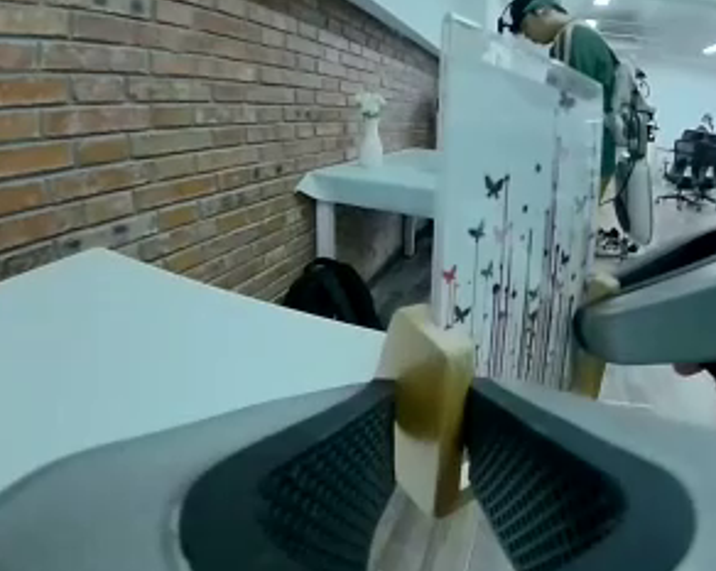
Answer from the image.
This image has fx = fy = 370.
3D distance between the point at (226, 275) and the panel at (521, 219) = 107 centimeters
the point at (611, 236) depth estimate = 257 centimeters
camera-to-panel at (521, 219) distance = 11 centimeters
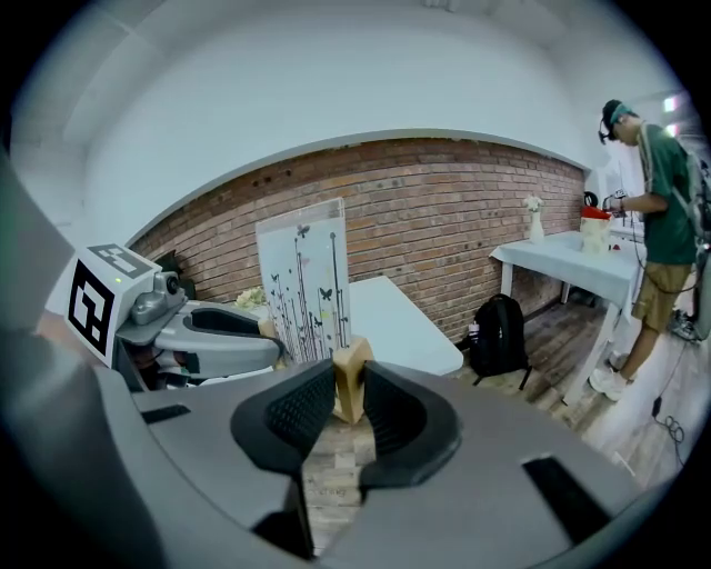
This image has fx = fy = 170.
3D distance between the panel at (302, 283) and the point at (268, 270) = 3 centimeters
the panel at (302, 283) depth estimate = 11 centimeters
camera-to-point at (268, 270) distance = 12 centimeters
